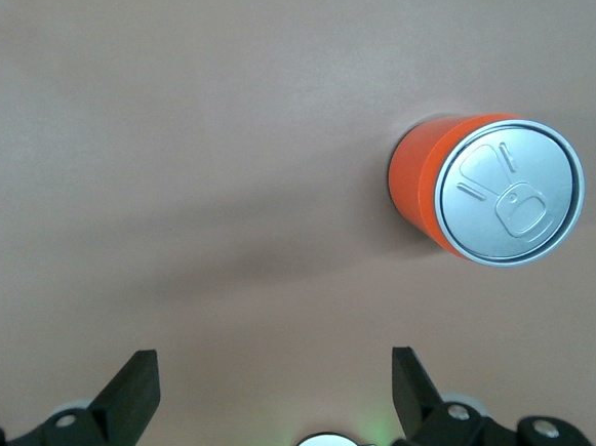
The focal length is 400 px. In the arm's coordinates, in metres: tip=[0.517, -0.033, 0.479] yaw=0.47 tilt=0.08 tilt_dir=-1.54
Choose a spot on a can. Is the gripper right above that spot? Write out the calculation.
Can: pixel (489, 185)
Spot straight below the gripper: (301, 191)
Error right in the image ≈ 0.211 m
Error up in the image ≈ 0.033 m
Image right, in the arm's axes = (cos(yaw), sin(yaw)) = (cos(0.47), sin(0.47)) = (0.892, 0.453)
Image up, in the arm's axes = (-sin(yaw), cos(yaw)) = (-0.453, 0.892)
Move = error right × image right + error up × image up = 0.211 × (0.892, 0.453) + 0.033 × (-0.453, 0.892) = (0.173, 0.125) m
Goal = tip + move = (0.517, -0.033) + (0.173, 0.125) = (0.690, 0.092) m
Distance to move = √(0.173² + 0.125²) = 0.213 m
Lined up (within 0.02 m)? 0.213 ≥ 0.02, so no
